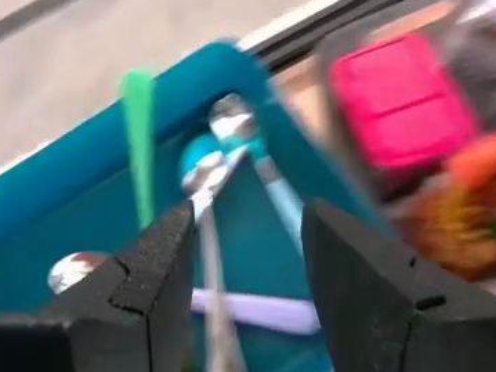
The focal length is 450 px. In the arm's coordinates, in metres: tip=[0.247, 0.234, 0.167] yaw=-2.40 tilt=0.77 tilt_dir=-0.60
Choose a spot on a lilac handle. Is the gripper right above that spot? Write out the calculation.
Lilac handle: pixel (281, 314)
Where the gripper would land: (289, 282)
Error right in the picture ~ -0.006 m
Error up in the picture ~ -0.018 m
Picture right, in the arm's axes = (cos(yaw), sin(yaw)) = (cos(-2.40), sin(-2.40)) = (-0.737, -0.675)
Picture up, in the arm's axes = (-sin(yaw), cos(yaw)) = (0.675, -0.737)
Move = error right * picture right + error up * picture up = -0.006 * (-0.737, -0.675) + (-0.018) * (0.675, -0.737) = (-0.008, 0.017) m
Goal = tip + move = (0.247, 0.234) + (-0.008, 0.017) = (0.239, 0.251) m
Length of the move = sqrt((-0.008)**2 + 0.017**2) = 0.019 m
Lined up (within 0.02 m)? 0.019 < 0.02, so yes
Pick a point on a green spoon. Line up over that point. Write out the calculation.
Green spoon: pixel (137, 86)
Where the gripper would land: (289, 282)
Error right in the picture ~ -0.077 m
Error up in the picture ~ 0.107 m
Picture right, in the arm's axes = (cos(yaw), sin(yaw)) = (cos(-2.40), sin(-2.40)) = (-0.737, -0.675)
Picture up, in the arm's axes = (-sin(yaw), cos(yaw)) = (0.675, -0.737)
Move = error right * picture right + error up * picture up = -0.077 * (-0.737, -0.675) + 0.107 * (0.675, -0.737) = (0.129, -0.027) m
Goal = tip + move = (0.247, 0.234) + (0.129, -0.027) = (0.376, 0.207) m
Length of the move = sqrt(0.129**2 + (-0.027)**2) = 0.132 m
Already lined up (within 0.02 m)? 0.132 >= 0.02, so no
